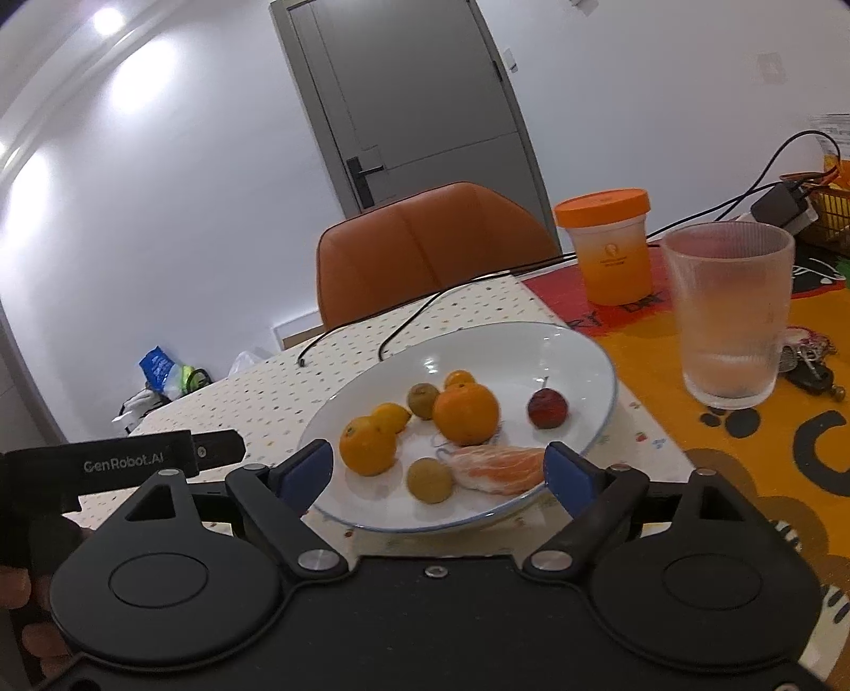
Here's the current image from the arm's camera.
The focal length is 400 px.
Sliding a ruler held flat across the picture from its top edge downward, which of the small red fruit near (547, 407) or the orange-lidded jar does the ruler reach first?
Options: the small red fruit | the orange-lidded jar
the orange-lidded jar
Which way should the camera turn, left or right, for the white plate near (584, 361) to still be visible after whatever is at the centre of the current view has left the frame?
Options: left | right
right
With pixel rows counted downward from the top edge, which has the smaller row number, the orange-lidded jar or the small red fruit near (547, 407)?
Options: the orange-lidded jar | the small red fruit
the orange-lidded jar
